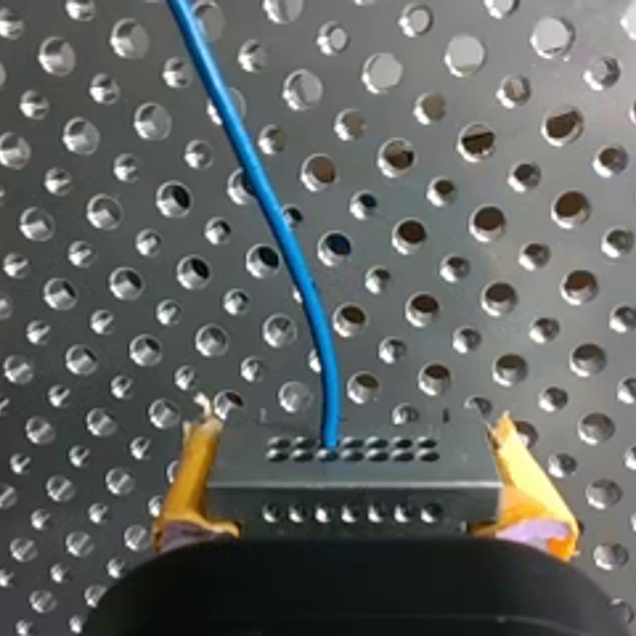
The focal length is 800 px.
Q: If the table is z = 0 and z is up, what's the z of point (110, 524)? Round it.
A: It's 0.00 meters up.
